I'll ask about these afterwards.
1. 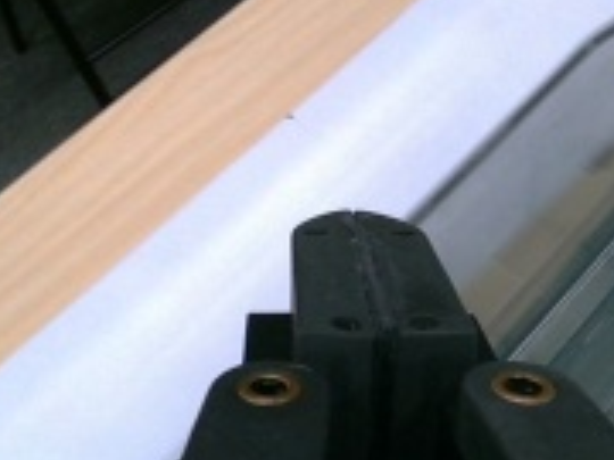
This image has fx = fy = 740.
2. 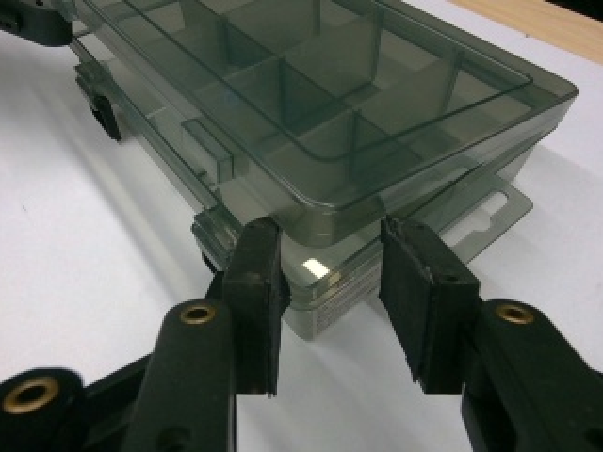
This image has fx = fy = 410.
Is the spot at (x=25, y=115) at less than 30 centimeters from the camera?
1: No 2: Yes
2: Yes

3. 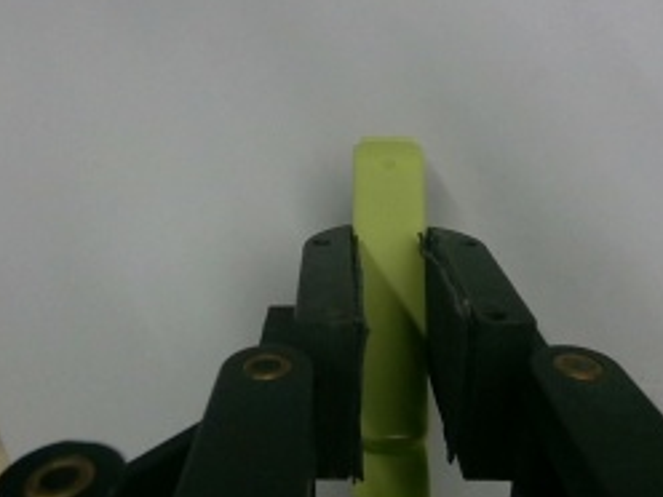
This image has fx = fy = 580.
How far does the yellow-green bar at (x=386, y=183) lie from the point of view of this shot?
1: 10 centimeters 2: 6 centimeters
1: 10 centimeters

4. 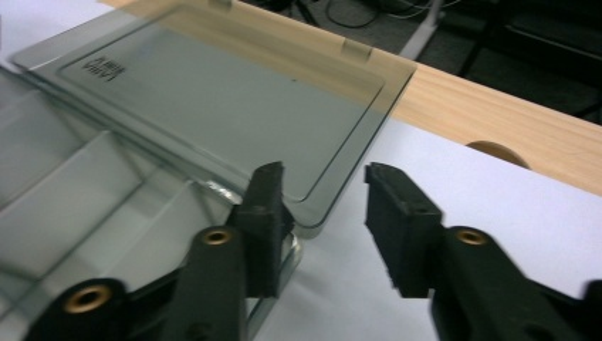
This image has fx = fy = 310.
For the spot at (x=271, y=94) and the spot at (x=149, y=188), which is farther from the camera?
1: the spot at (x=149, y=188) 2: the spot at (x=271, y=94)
2: the spot at (x=271, y=94)

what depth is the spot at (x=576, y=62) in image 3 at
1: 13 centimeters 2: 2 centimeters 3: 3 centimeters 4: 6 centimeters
1: 13 centimeters

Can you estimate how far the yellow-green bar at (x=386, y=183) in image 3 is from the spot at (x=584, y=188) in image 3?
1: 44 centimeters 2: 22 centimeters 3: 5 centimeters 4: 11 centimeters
3: 5 centimeters

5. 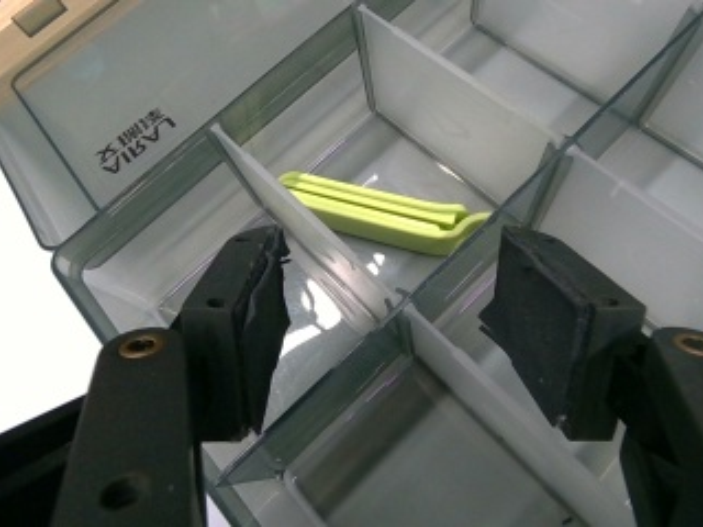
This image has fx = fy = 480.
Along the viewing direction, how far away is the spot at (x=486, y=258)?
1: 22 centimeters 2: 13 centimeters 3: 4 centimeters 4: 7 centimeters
2: 13 centimeters

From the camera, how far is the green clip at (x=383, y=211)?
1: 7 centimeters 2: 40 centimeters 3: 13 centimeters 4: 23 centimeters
3: 13 centimeters

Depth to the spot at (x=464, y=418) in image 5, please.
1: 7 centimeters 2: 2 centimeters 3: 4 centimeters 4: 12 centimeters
4: 12 centimeters

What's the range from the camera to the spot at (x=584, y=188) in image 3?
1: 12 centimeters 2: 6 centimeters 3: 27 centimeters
1: 12 centimeters

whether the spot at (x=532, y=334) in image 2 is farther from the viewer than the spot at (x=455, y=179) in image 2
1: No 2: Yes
1: No

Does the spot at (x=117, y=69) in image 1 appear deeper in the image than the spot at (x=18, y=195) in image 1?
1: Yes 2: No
1: Yes

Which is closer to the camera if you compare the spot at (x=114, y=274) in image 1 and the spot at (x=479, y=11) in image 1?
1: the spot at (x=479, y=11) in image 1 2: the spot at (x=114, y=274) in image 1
2: the spot at (x=114, y=274) in image 1

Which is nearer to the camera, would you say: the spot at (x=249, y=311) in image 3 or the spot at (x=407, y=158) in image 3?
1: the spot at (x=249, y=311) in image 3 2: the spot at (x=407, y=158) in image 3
2: the spot at (x=407, y=158) in image 3

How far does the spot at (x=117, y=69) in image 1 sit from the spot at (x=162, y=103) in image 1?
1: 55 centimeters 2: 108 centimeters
2: 108 centimeters

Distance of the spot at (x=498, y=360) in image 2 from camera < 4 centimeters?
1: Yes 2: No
2: No

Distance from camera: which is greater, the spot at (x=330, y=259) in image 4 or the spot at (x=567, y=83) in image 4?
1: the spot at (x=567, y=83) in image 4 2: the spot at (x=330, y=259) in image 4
1: the spot at (x=567, y=83) in image 4

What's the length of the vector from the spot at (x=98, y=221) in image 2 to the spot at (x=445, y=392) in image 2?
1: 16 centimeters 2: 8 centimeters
1: 16 centimeters

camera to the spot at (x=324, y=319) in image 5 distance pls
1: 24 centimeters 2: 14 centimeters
2: 14 centimeters

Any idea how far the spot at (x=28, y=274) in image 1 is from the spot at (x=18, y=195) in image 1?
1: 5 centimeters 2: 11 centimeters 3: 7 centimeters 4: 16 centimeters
1: 5 centimeters

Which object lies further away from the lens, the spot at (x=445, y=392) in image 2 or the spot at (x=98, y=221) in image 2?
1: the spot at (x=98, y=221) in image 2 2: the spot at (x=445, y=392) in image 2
1: the spot at (x=98, y=221) in image 2

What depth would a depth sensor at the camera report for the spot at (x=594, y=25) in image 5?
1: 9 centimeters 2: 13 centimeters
2: 13 centimeters

